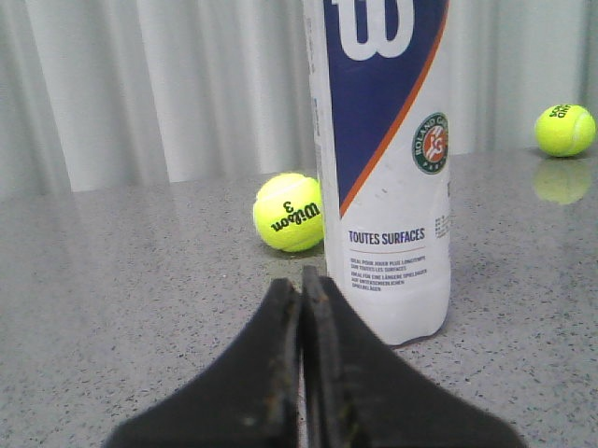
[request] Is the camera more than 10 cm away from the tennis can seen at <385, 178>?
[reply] yes
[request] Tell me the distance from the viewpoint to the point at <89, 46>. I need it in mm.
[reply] 606 mm or so.
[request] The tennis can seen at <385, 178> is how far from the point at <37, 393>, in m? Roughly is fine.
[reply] I get 0.22 m.
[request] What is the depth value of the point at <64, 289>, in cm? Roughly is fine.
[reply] Maybe 37 cm.
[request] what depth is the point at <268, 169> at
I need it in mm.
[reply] I'd estimate 654 mm.
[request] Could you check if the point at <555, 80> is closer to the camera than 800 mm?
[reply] yes
